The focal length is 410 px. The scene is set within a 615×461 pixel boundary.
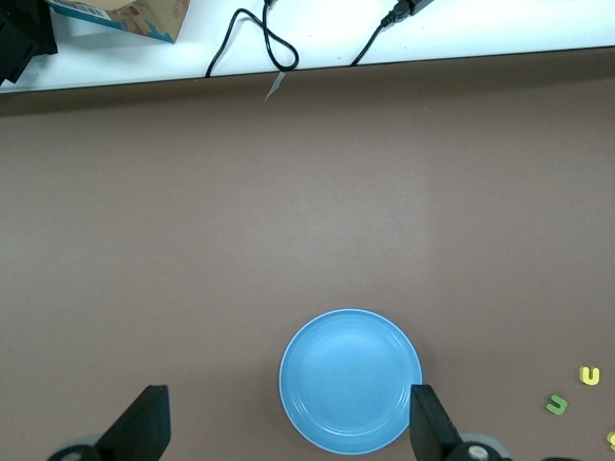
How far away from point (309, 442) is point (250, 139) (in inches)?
17.94

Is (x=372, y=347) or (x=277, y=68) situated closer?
(x=372, y=347)

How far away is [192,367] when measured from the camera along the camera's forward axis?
59.5 centimetres

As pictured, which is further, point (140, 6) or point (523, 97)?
point (523, 97)

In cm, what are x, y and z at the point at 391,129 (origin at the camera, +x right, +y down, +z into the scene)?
(13.0, -15.5, 62.7)

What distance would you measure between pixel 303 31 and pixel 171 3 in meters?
0.203

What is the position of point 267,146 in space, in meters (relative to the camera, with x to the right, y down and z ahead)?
(-0.061, -0.129, 0.633)

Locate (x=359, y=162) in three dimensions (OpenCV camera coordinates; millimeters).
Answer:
(79, -102, 623)

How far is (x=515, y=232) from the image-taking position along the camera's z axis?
59.8 centimetres

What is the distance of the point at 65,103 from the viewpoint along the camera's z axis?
65.6cm

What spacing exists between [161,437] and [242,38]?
642 millimetres

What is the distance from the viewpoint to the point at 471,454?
101 mm

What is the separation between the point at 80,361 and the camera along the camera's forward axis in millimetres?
604

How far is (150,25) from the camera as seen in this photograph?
24.68 inches

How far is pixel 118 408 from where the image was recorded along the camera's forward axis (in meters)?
0.592

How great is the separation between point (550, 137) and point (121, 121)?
66.3 centimetres

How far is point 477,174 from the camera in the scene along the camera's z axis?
0.612 meters

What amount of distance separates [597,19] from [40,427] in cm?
105.1

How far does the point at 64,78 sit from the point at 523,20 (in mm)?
738

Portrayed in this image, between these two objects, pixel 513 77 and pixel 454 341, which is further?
pixel 513 77

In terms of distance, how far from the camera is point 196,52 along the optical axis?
2.157 ft
